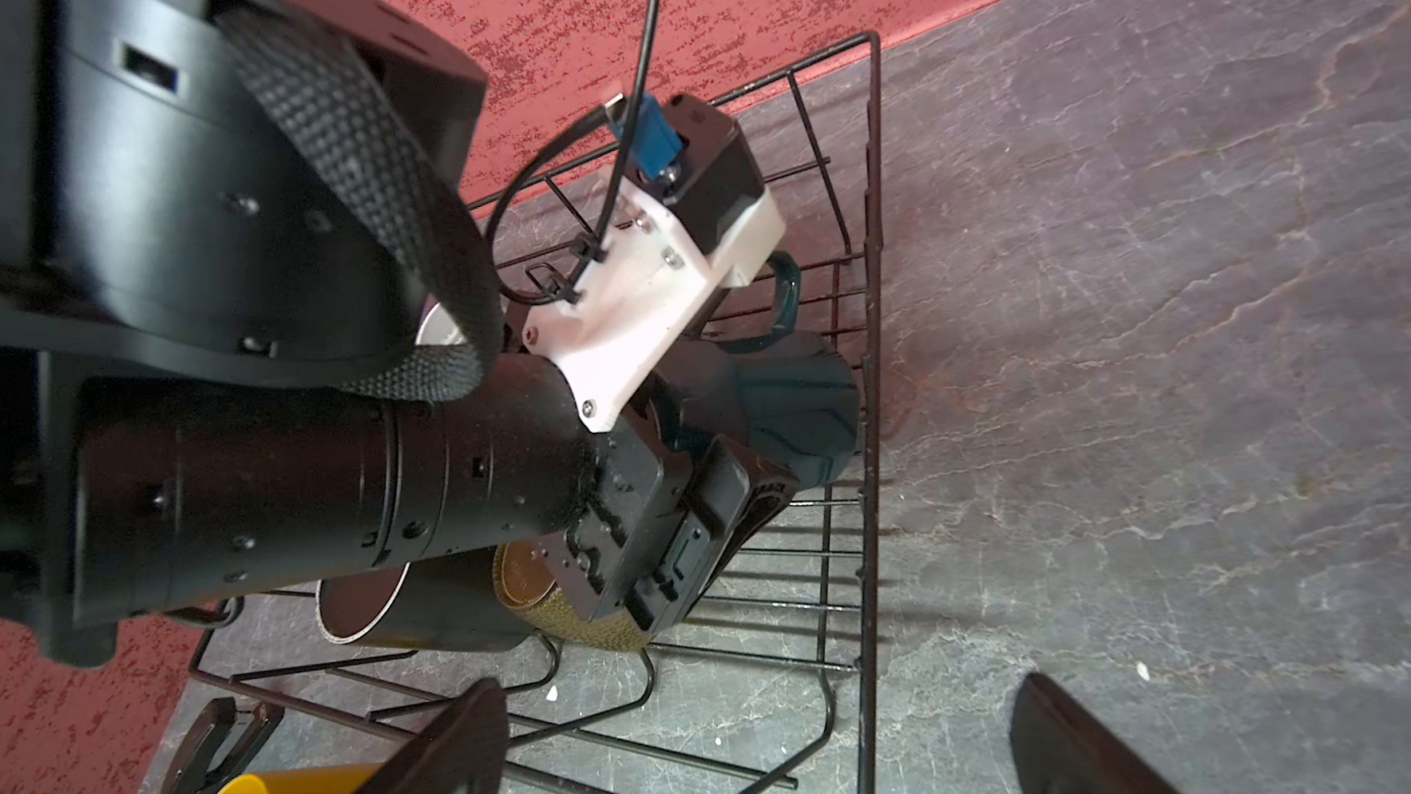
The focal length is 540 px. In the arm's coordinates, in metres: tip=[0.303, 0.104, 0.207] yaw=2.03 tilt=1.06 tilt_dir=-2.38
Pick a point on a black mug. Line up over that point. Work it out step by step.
Black mug: pixel (424, 611)
Going straight down, the gripper lands at: (882, 722)
Gap right in the picture ≈ -0.237 m
Gap up in the picture ≈ 0.048 m
Picture right, in the arm's axes = (cos(yaw), sin(yaw)) = (cos(2.03), sin(2.03)) = (-0.443, 0.896)
Picture up, in the arm's axes = (-sin(yaw), cos(yaw)) = (-0.896, -0.443)
Move = gap right × picture right + gap up × picture up = -0.237 × (-0.443, 0.896) + 0.048 × (-0.896, -0.443) = (0.062, -0.234) m
Target = tip + move = (0.303, 0.104) + (0.062, -0.234) = (0.365, -0.130) m
Length of the move = √(0.062² + (-0.234)²) = 0.242 m
Already lined up (within 0.02 m)? 0.242 ≥ 0.02, so no
